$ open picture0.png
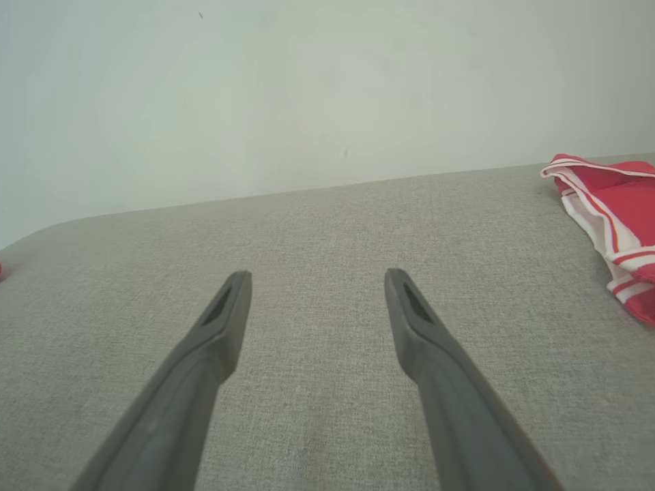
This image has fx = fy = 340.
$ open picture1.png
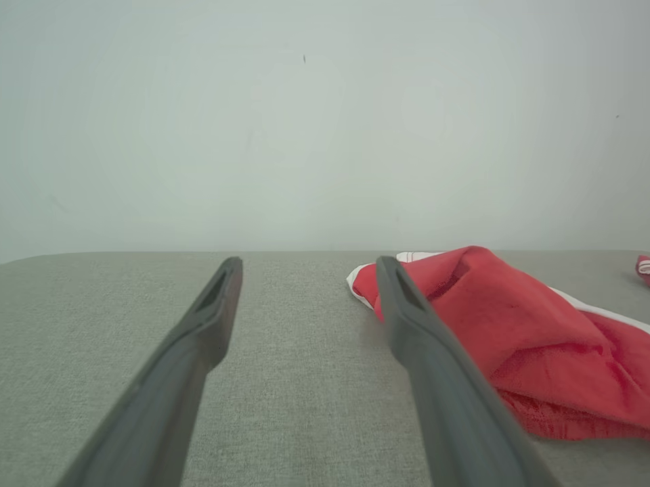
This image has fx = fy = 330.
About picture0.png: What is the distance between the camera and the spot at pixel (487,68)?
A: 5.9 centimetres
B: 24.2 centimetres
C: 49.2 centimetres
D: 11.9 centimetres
C: 49.2 centimetres
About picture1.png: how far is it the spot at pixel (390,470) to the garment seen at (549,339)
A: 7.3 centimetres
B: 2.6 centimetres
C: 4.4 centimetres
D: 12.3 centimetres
D: 12.3 centimetres
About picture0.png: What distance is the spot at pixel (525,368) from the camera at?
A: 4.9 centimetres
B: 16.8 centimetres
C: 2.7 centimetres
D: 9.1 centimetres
B: 16.8 centimetres
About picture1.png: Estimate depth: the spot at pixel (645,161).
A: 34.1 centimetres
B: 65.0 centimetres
B: 65.0 centimetres
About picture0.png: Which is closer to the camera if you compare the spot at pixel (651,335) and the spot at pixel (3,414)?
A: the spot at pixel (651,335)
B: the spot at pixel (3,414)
A: the spot at pixel (651,335)
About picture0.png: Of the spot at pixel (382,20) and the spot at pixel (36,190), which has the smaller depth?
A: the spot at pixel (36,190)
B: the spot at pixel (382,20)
B: the spot at pixel (382,20)
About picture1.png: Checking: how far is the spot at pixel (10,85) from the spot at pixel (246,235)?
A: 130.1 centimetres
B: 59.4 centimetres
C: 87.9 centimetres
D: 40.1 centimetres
D: 40.1 centimetres
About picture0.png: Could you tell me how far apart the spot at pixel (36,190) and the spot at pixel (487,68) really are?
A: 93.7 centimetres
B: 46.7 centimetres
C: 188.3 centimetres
A: 93.7 centimetres
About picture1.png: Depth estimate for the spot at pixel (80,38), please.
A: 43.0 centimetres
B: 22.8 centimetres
A: 43.0 centimetres
